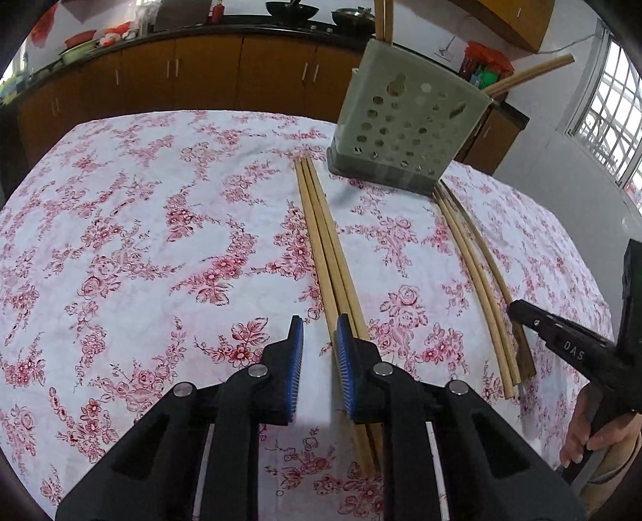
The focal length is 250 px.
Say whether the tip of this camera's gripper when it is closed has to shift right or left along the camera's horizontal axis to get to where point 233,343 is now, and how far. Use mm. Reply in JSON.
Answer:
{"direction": "left", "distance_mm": 47}

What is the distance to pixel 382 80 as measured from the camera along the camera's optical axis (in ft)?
0.529

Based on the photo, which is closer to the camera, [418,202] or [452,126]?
[452,126]

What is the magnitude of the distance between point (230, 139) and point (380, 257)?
21.1 centimetres

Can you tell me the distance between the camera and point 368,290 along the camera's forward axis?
0.544 ft

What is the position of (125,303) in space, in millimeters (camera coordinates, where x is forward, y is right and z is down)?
(115, -119, 27)

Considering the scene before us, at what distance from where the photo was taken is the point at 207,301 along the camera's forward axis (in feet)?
0.437

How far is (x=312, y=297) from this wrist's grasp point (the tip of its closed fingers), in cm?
2.5

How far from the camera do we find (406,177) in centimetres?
25.1

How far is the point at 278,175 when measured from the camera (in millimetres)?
221

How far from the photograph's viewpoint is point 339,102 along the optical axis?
1178mm

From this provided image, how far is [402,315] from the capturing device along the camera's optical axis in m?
0.160

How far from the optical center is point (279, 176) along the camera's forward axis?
22.1 cm

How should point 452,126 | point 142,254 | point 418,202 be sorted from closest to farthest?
1. point 142,254
2. point 452,126
3. point 418,202

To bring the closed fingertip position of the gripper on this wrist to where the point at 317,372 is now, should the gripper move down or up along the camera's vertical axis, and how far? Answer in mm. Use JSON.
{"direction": "down", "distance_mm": 26}

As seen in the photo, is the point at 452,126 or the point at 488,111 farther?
the point at 488,111

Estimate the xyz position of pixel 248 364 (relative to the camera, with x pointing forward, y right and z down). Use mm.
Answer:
(119, -38, 55)

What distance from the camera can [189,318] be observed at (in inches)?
4.90

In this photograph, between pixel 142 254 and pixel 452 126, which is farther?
pixel 452 126

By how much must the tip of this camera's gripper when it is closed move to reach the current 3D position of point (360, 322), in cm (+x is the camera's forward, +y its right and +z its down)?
(1.5, 2.4, 0.3)

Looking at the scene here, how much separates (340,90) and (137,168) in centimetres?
128.2

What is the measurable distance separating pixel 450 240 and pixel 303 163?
17.0 centimetres

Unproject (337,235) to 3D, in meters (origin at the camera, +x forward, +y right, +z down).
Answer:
(0.188, 0.013, -0.019)

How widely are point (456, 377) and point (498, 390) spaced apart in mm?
50

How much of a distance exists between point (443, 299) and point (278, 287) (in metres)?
0.127

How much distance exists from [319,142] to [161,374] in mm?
287

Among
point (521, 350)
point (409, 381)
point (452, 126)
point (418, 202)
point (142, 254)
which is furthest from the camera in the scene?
point (418, 202)
